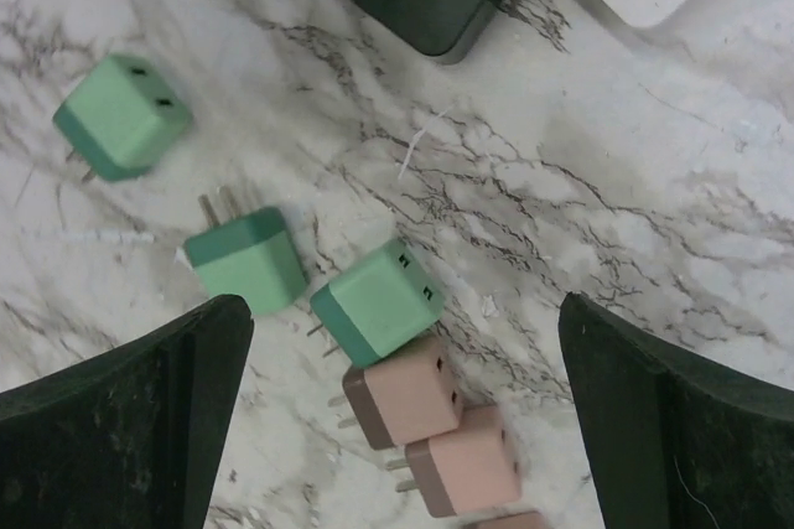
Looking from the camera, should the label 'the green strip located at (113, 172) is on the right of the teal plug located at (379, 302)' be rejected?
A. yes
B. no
A
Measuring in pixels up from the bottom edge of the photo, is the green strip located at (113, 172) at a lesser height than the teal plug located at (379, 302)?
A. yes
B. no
B
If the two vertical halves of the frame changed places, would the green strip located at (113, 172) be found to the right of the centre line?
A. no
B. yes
B
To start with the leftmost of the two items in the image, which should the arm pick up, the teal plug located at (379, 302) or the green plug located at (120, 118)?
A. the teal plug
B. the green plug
B
